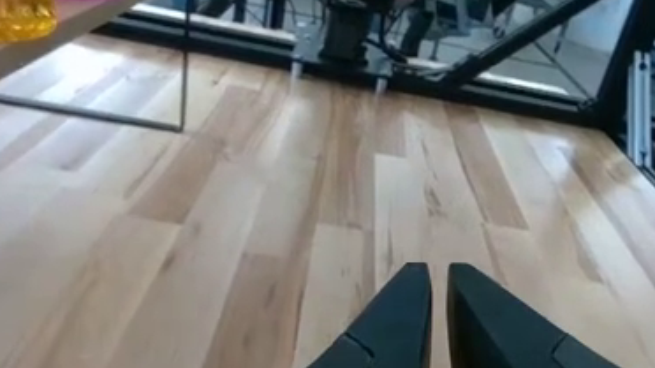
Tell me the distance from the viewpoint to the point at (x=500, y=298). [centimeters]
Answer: 8.5 cm
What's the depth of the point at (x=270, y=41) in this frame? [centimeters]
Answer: 77.6 cm
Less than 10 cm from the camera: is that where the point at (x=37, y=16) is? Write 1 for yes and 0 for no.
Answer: 0
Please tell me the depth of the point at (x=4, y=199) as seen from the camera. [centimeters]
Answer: 39.3 cm
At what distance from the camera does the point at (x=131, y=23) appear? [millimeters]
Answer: 739 mm
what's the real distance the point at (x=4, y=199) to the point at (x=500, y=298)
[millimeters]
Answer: 387 mm
